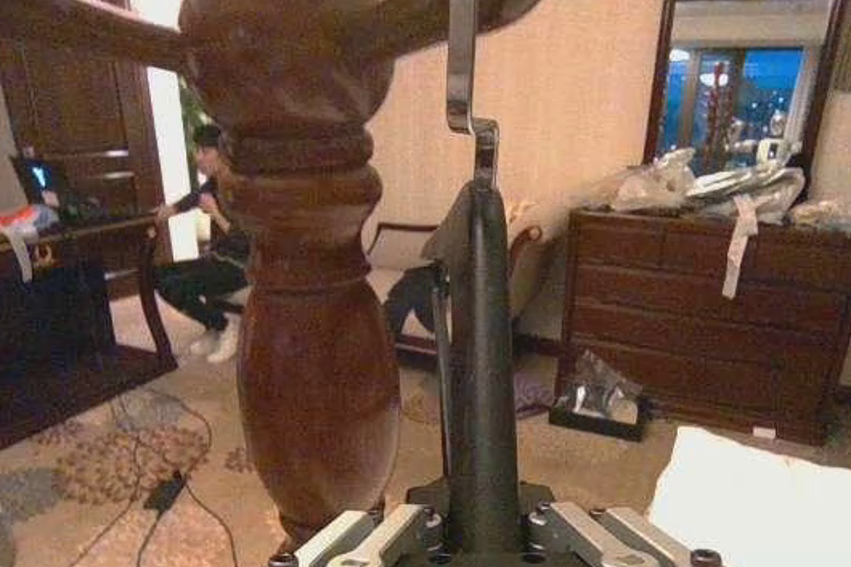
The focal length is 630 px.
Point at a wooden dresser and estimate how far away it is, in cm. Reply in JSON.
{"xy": [752, 360], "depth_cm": 270.5}
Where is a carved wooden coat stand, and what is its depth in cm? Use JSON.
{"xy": [285, 47], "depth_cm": 24.1}
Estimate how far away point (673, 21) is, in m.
2.782
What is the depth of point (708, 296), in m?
2.686
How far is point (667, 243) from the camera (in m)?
2.681
